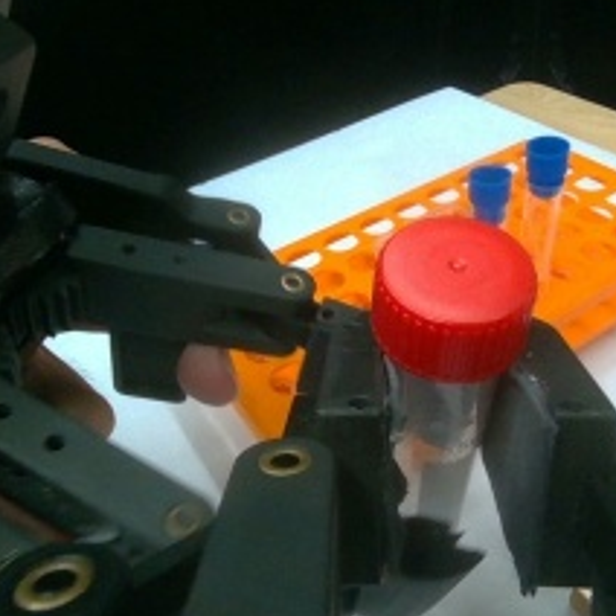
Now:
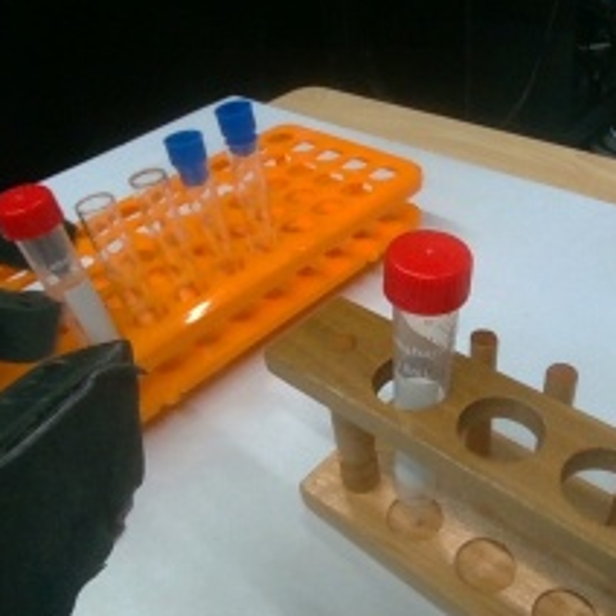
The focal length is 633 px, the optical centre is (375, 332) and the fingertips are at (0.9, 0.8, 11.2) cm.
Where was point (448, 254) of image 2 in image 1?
out of view
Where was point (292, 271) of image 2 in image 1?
[561, 325]
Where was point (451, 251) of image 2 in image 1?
out of view
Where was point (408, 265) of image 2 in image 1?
out of view
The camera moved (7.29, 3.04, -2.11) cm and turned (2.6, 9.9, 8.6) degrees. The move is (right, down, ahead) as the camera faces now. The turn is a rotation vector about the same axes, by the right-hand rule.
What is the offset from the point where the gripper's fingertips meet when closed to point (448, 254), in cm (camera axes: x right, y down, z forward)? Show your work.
Match in image 1: out of view, so can't triangulate
Depth: about 14.6 cm
Right of the camera = (x - centre x) * depth / focal length = (448 - 375) * 14.6 / 633 = 1.7 cm
Down from the camera = (y - centre y) * depth / focal length = (254 - 332) * 14.6 / 633 = -1.8 cm
Offset = (right, down, depth) - fingertips = (1.7, -1.8, 14.6) - (0.9, 0.8, 11.2) = (0.8, -2.6, 3.4) cm
Between the fingers? no
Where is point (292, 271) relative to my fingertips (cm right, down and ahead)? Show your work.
Match in image 1: (561, 325)
Lens distortion: small
Corrected for the turn = (561, 325) rotated by (-2.6, -9.9, -8.6) degrees = (446, 335)
Parallax in x = 446 - 292 = 154 px
Pixels from centre = 446 - 375 = 71 px
Depth = (focal length * move right - pixels from centre * move ahead) / parallax = (633 * 7.29 - 71 * (-2.11)) / 154 = (4614.57 - (-149.81)) / 154 = 4764.38 / 154 = 30.9 cm
Right of the camera = (x - centre x) * depth / focal length = (292 - 375) * 30.9 / 633 = -4.1 cm
Down from the camera = (y - centre y) * depth / focal length = (271 - 332) * 30.9 / 633 = -3.0 cm
Offset = (right, down, depth) - fingertips = (-4.1, -3.0, 30.9) - (0.9, 0.8, 11.2) = (-5.0, -3.8, 19.7) cm
Between the fingers? no
